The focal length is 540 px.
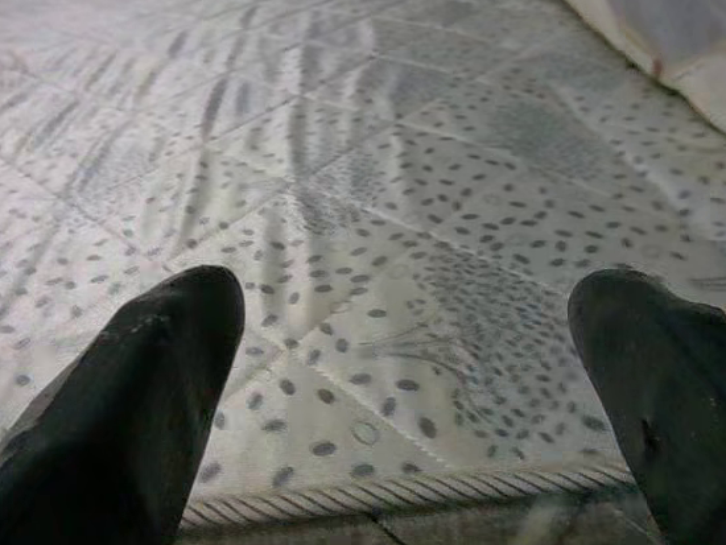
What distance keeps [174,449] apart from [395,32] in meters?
0.544

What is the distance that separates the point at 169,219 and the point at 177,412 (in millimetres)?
271

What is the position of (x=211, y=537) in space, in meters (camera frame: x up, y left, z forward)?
(-0.092, 0.052, 0.188)

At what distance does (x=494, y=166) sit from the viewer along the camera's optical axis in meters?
0.334

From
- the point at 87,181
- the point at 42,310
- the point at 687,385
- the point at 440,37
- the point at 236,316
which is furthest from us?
the point at 440,37

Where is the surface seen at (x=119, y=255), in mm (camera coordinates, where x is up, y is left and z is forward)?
(10, 137, 304)

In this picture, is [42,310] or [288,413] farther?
[42,310]

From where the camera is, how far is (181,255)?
0.975ft

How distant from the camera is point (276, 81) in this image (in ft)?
1.547

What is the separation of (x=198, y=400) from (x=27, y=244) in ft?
0.985

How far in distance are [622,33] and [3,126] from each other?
526 millimetres

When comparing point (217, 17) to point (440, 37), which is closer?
point (440, 37)

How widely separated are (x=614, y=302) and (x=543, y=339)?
14.6 cm

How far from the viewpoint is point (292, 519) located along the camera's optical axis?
0.186 meters

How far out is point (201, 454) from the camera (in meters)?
0.089

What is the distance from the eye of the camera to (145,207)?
33.8 centimetres

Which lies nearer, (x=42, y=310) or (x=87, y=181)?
(x=42, y=310)

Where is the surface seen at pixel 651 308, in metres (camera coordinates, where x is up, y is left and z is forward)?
(-0.005, -0.042, 0.077)

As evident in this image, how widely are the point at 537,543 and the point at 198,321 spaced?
0.157 meters

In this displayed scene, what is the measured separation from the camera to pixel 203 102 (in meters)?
0.453

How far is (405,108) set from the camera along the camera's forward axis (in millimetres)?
406

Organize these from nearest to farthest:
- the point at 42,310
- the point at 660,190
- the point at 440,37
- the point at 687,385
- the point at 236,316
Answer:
1. the point at 687,385
2. the point at 236,316
3. the point at 42,310
4. the point at 660,190
5. the point at 440,37

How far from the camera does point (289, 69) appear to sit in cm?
49.1
